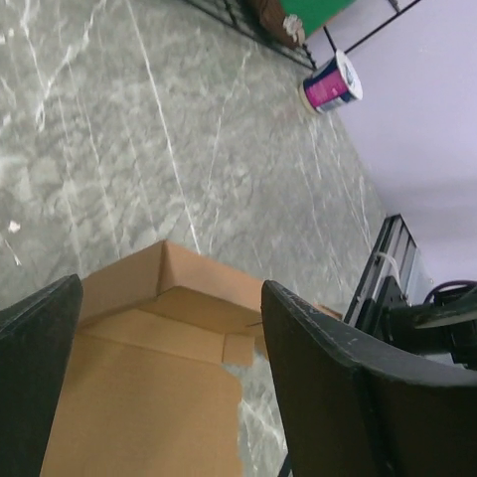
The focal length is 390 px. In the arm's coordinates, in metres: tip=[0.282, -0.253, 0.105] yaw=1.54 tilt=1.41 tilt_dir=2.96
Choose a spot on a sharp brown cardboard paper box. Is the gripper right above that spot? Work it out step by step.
Sharp brown cardboard paper box: at (149, 397)
Going straight down, the gripper lands at: (147, 295)
Error right in the image ≈ 0.064 m
Error up in the image ≈ -0.030 m
Image right, in the arm's axes = (cos(yaw), sin(yaw)) = (cos(1.54), sin(1.54)) = (0.031, 1.000)
Image up, in the arm's axes = (-sin(yaw), cos(yaw)) = (-1.000, 0.031)
Move = error right × image right + error up × image up = 0.064 × (0.031, 1.000) + (-0.030) × (-1.000, 0.031) = (0.032, 0.063) m
Target = tip + move = (0.282, -0.253) + (0.032, 0.063) = (0.314, -0.190) m
Distance to move = √(0.032² + 0.063²) = 0.071 m
Lined up (within 0.02 m)? 0.071 ≥ 0.02, so no
